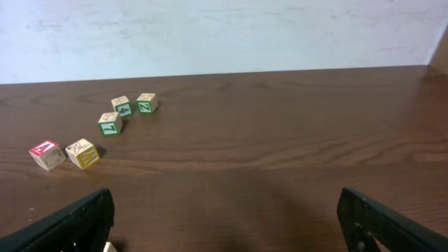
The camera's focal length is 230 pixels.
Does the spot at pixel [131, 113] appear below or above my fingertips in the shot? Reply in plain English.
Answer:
In the shot, the spot at pixel [131, 113] is above the fingertips.
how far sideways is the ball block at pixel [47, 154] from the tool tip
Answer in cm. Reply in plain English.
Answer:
To line the gripper up with the ball block at pixel [47, 154], it needs to move 26.1 centimeters to the left.
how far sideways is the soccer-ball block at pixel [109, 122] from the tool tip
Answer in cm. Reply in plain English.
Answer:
To line the gripper up with the soccer-ball block at pixel [109, 122], it needs to move 19.8 centimeters to the left.
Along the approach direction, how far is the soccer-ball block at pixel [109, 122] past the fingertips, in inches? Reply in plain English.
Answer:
In the gripper's forward direction, the gap from the tips to the soccer-ball block at pixel [109, 122] measures 11.3 inches.
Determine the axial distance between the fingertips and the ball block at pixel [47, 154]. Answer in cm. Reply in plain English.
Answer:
Ignoring sideways offset, the ball block at pixel [47, 154] is ahead of the fingertips along the gripper's axis by 21.2 centimeters.
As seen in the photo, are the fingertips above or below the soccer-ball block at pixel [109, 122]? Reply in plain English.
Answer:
In the photo, the fingertips are below the soccer-ball block at pixel [109, 122].
